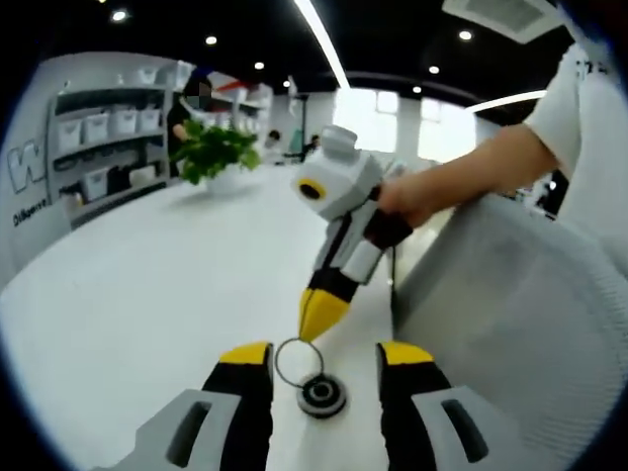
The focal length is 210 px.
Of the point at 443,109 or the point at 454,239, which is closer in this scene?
the point at 454,239

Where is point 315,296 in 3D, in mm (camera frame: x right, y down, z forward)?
(1, 50, 171)

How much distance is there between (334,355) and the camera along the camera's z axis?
20.1 centimetres

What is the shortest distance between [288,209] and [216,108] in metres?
3.406

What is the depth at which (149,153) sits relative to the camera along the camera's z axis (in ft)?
6.656

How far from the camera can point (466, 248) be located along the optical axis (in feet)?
0.684

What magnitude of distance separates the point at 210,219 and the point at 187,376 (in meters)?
0.470

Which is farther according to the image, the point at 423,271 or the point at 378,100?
the point at 378,100

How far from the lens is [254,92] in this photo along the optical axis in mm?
3429

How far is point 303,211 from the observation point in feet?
2.063

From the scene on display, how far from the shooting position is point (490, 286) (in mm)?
157

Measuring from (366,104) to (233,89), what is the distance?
3.129m

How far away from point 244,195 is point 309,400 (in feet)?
2.571

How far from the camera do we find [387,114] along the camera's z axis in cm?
432.6

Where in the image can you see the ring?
(298,361)

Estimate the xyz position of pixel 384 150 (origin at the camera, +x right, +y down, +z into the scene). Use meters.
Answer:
(1.652, -2.030, 4.604)

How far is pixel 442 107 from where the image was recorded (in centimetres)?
384.6
